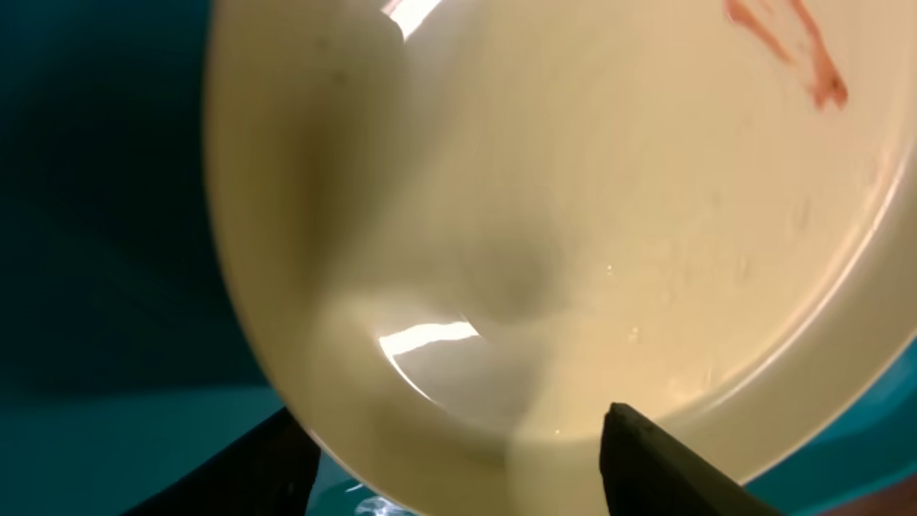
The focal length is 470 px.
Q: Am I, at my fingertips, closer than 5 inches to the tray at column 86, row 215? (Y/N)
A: Y
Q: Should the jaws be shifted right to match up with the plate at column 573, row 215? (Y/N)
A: Y
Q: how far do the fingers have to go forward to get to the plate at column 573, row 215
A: 2.9 centimetres
